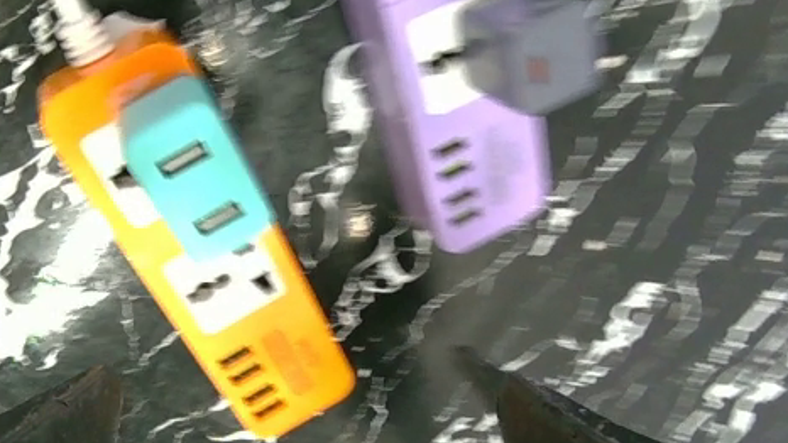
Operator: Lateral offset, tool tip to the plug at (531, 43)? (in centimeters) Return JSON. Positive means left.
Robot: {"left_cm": -6.2}
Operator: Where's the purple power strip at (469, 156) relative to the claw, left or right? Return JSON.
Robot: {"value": "right"}
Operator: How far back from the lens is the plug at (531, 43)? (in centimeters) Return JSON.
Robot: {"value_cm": 18.8}
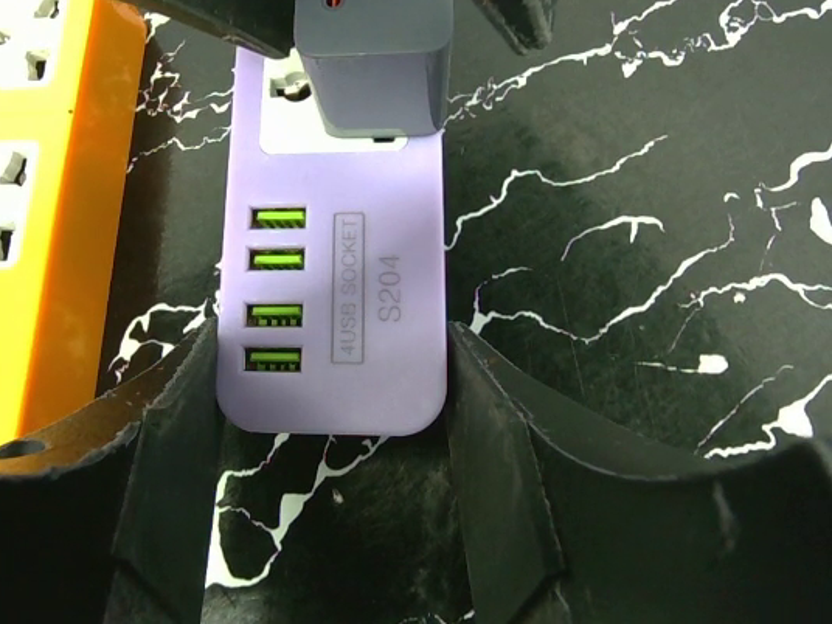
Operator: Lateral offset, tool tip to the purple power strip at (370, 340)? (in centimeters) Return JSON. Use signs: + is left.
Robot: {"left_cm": -0.7}
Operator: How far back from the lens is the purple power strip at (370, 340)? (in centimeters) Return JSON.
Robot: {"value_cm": 12.6}
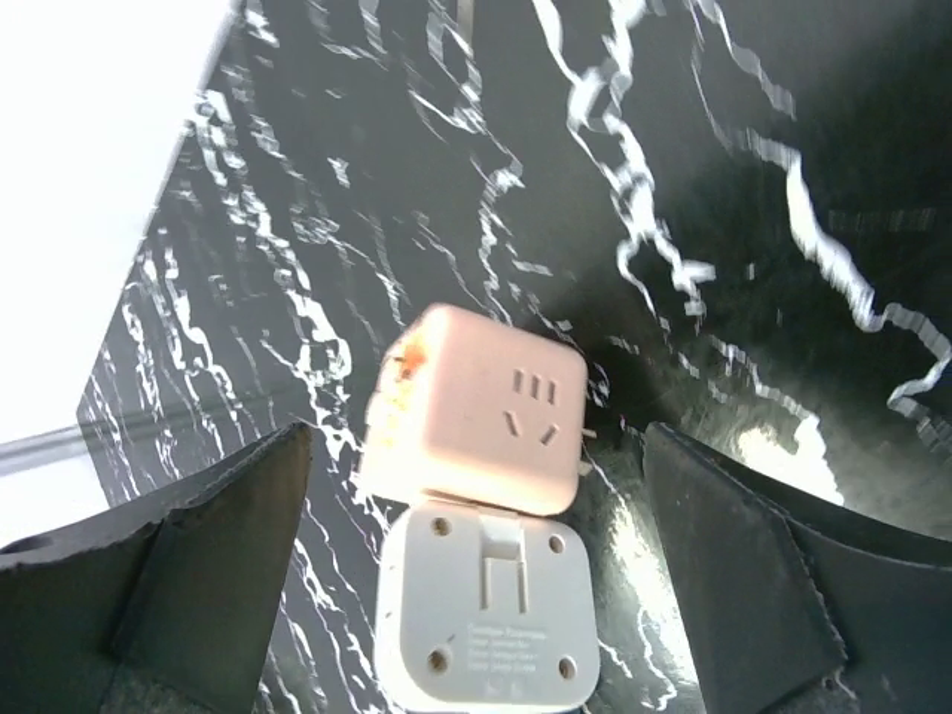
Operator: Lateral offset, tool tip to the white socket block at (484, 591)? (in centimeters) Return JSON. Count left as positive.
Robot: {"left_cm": -0.2}
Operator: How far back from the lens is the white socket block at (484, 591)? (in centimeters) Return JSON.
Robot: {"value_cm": 16.5}
